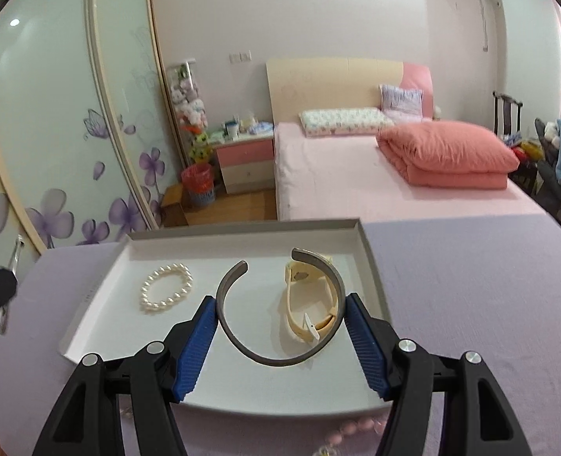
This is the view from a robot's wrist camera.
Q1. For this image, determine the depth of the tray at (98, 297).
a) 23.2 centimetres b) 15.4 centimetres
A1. a) 23.2 centimetres

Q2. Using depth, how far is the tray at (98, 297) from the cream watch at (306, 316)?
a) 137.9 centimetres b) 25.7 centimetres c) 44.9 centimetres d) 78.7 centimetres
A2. b) 25.7 centimetres

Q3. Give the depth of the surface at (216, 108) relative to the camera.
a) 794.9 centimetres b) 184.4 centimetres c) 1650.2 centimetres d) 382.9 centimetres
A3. b) 184.4 centimetres

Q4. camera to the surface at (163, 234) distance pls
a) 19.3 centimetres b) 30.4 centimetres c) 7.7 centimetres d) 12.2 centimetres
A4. b) 30.4 centimetres

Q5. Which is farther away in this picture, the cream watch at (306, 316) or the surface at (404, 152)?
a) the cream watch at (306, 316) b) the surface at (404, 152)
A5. b) the surface at (404, 152)

